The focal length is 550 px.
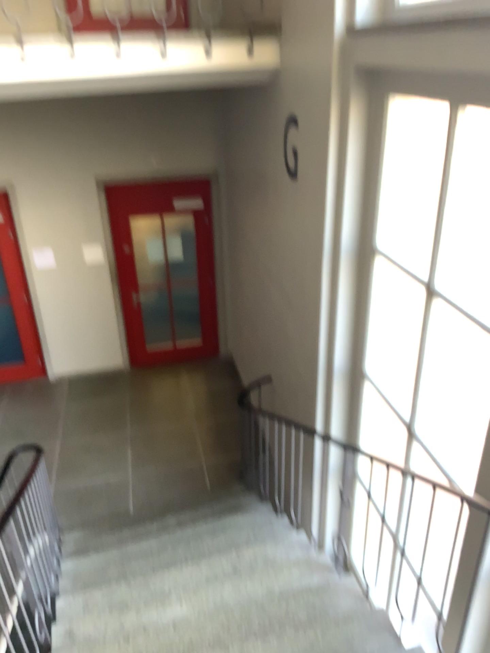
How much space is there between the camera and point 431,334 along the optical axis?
2.64 meters

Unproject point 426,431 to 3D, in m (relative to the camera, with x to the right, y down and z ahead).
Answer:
(0.90, 0.53, 2.76)

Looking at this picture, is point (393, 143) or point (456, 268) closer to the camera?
point (456, 268)

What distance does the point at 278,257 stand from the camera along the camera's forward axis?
435 cm

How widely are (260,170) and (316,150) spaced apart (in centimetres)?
135

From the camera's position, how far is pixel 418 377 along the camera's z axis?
284 cm

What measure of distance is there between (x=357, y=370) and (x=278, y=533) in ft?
4.18

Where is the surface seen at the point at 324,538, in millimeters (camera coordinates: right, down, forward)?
(478, 1307, 3365)

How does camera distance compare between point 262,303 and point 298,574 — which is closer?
point 298,574

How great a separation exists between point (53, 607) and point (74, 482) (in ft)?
6.06

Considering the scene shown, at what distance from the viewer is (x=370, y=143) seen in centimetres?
301

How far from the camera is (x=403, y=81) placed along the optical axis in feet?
8.48

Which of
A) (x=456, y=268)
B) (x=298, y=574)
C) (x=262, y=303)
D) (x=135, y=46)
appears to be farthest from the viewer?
(x=262, y=303)

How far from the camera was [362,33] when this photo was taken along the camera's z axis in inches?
103

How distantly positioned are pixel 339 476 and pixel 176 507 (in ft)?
6.75

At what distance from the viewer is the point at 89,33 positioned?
328 centimetres

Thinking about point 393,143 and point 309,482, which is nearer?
point 393,143

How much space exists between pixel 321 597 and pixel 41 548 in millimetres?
1608

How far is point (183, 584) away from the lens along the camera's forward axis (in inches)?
127

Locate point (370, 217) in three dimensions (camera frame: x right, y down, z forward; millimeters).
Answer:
(719, -625, 3188)

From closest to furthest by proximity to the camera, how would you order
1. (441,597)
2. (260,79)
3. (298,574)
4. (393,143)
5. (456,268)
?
(441,597) → (456,268) → (393,143) → (298,574) → (260,79)

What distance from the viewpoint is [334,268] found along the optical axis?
3.42 meters

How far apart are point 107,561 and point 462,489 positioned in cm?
261
